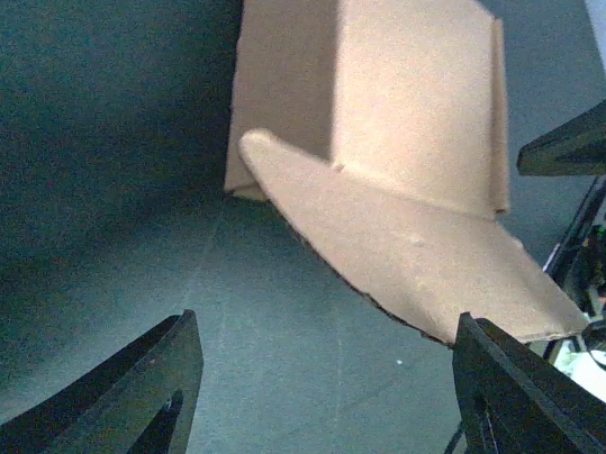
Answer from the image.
The distance from the gripper fingertips to the paper box at [370, 65] is what? In centimeters, please. Roughly is fine.
9 centimetres.
